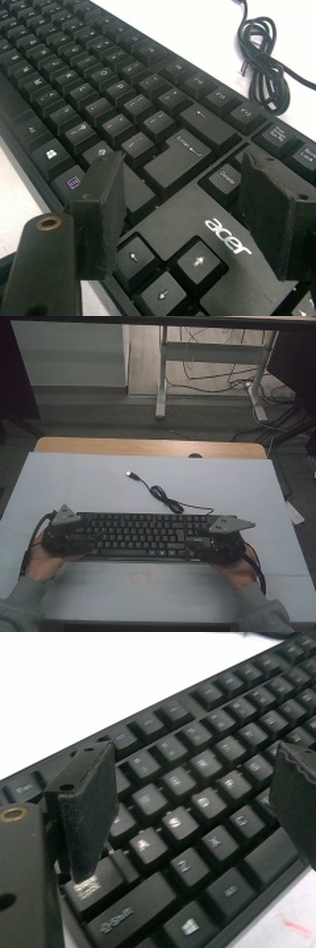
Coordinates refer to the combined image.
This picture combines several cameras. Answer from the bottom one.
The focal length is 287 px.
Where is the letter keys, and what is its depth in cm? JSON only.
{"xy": [179, 823], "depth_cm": 13.9}
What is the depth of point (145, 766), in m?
0.15
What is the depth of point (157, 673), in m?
0.22
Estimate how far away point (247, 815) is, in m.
0.14
